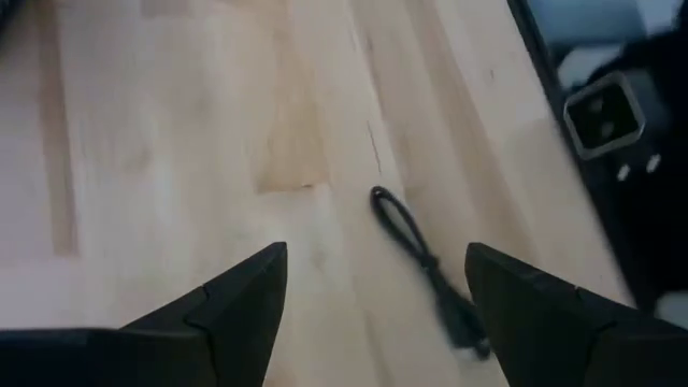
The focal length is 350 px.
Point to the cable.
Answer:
[417,253]

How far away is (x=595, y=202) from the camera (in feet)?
0.82

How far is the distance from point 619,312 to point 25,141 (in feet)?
0.81

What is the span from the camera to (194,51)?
210 millimetres

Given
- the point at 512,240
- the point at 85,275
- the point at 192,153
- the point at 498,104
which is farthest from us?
the point at 498,104

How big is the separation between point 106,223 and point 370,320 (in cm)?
14.7

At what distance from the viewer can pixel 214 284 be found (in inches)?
2.93

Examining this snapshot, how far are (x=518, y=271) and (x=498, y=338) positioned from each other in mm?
19

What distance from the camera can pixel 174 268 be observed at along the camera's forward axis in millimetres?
177

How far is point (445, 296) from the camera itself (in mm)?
202

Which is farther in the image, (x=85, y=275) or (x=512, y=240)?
(x=512, y=240)

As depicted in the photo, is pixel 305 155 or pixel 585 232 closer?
pixel 305 155

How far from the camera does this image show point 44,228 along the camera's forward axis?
168 millimetres

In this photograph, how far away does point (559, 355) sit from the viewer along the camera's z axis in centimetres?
6.7

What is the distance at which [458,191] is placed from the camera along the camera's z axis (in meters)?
0.23

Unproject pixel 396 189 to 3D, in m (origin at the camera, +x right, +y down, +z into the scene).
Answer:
(0.031, -0.004, 0.219)

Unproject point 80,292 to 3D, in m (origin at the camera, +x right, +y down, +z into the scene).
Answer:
(-0.128, 0.046, 0.165)

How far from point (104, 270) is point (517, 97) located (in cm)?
28.9
